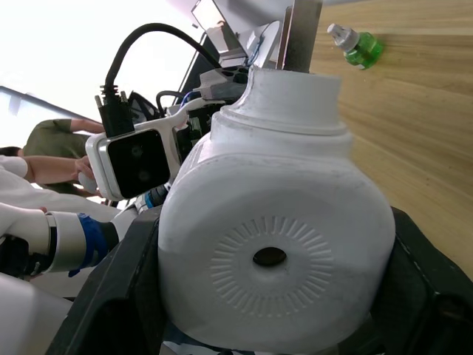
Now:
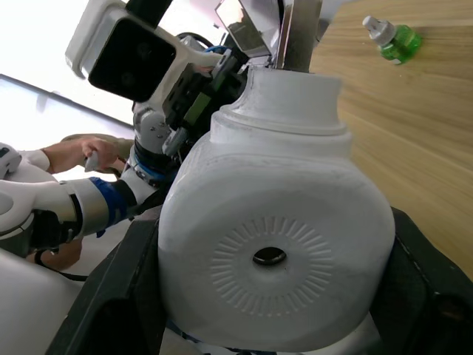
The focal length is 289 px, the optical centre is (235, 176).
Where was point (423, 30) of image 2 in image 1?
[384, 37]
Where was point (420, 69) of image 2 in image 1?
[381, 75]
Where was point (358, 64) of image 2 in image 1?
[326, 68]
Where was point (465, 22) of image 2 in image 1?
[419, 31]
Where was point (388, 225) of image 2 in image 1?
on the gripper
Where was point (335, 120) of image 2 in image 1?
on the gripper
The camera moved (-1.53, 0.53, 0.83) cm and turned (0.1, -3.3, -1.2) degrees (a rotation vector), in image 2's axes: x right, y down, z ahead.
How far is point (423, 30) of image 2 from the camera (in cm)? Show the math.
Same point in image 1: (384, 37)
Lens distortion: too large to triangulate
Estimated depth ≈ 37.4 cm
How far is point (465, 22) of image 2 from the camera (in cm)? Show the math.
Same point in image 1: (419, 31)
Lens distortion: too large to triangulate
Estimated depth ≈ 32.6 cm
